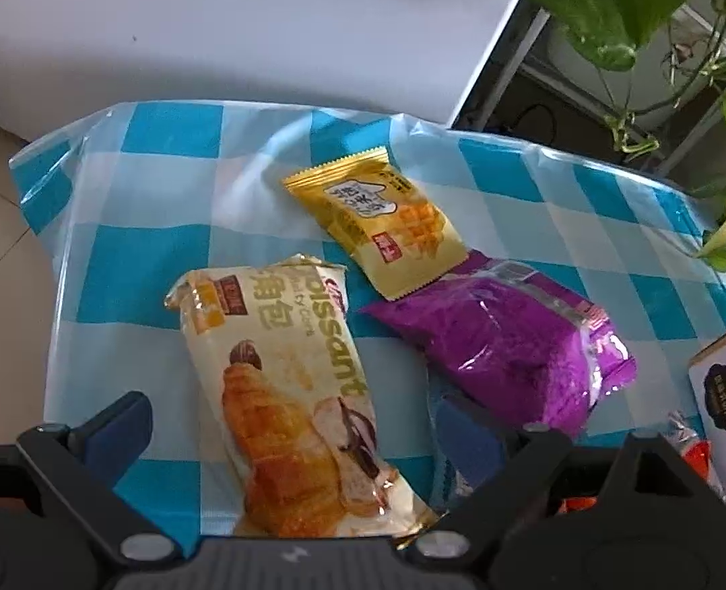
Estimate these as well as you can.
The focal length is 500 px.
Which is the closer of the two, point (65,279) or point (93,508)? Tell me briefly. Going with point (93,508).
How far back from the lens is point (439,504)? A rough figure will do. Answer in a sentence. I'd estimate 18 cm.
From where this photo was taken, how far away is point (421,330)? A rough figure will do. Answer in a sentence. It's roughly 21 cm from the lens.
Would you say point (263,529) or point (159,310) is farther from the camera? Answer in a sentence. Point (159,310) is the farther one.
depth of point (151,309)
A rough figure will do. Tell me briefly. Roughly 20 cm from the viewpoint.
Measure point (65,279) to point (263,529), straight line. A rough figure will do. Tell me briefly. Best guess: 14 cm.
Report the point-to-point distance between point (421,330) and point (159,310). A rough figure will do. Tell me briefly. Roughly 11 cm.
